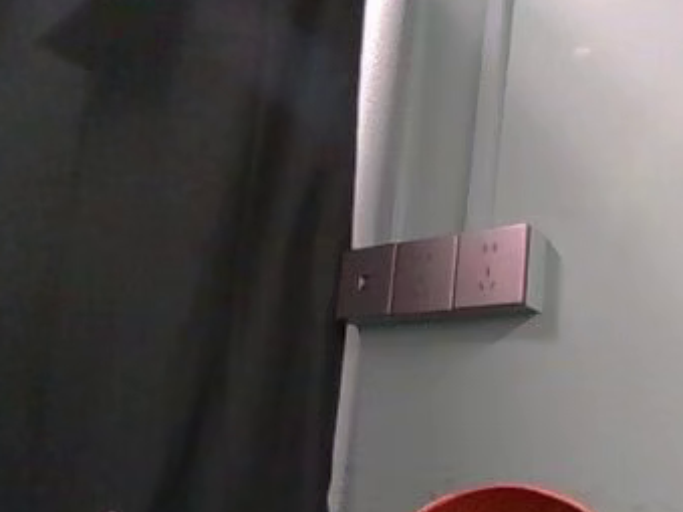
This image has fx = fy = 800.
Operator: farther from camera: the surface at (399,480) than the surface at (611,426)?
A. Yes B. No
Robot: A. Yes
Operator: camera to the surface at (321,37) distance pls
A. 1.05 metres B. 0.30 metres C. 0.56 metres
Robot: A. 1.05 metres
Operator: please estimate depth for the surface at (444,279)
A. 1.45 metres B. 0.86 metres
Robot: B. 0.86 metres
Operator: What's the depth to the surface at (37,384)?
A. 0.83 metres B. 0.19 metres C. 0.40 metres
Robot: A. 0.83 metres
